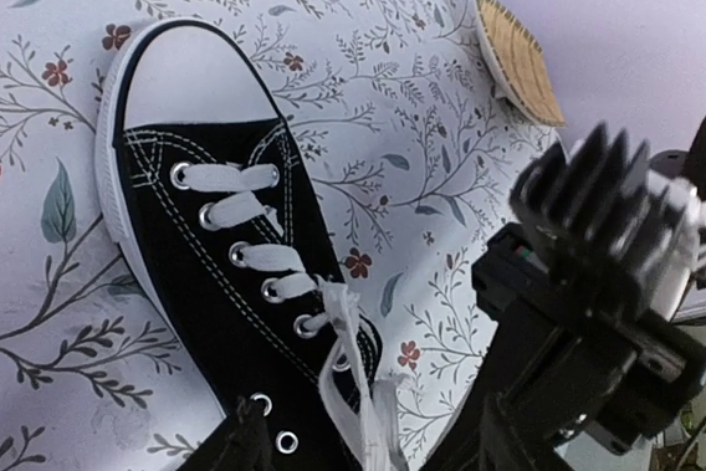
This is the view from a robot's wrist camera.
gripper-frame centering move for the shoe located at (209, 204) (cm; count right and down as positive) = (-6, -3)
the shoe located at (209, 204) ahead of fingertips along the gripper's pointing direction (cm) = 6
